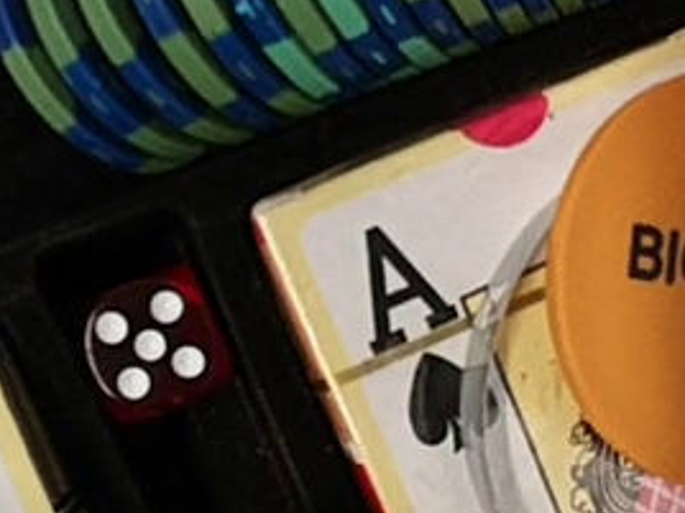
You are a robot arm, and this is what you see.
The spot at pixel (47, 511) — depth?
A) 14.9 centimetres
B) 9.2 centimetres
B

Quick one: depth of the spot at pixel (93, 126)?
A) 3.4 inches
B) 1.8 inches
A

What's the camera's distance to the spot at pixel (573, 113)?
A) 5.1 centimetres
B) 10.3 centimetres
B

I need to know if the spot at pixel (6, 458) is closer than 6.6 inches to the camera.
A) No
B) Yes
B

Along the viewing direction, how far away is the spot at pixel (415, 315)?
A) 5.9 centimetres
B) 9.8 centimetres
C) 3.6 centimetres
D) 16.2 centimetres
B

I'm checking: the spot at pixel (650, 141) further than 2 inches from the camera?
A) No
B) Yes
B

